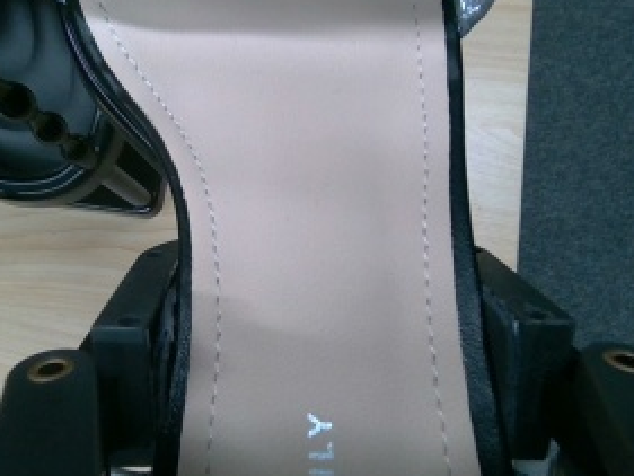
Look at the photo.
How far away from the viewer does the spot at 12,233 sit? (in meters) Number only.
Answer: 0.365
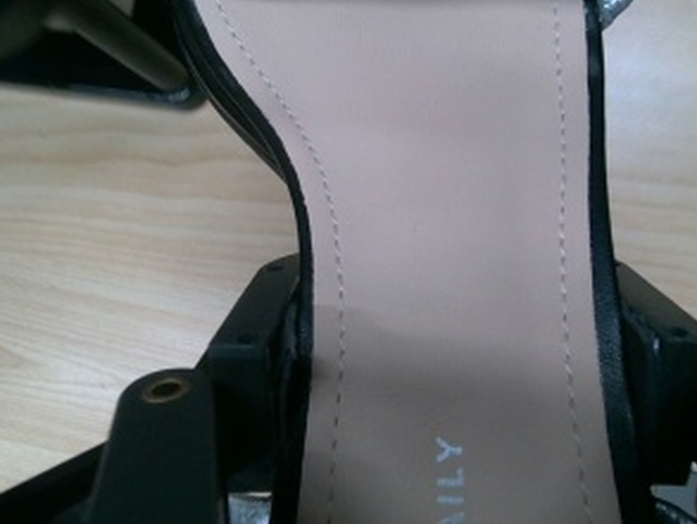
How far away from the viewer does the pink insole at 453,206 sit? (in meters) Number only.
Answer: 0.066
